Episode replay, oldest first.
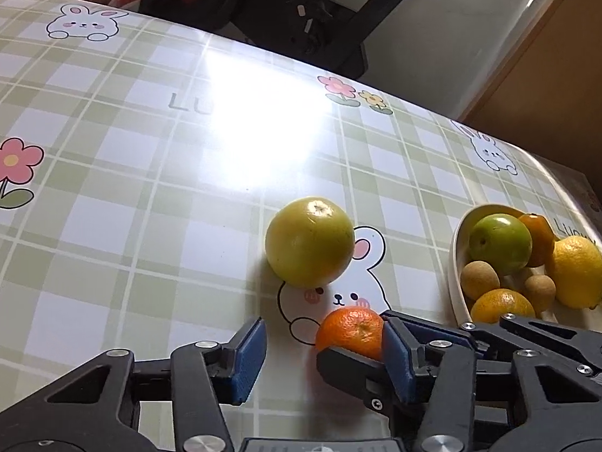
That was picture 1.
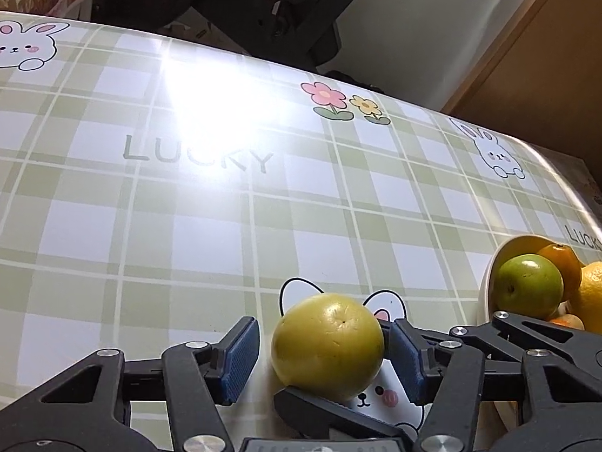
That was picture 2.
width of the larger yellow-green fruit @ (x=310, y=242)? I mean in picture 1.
~46 mm

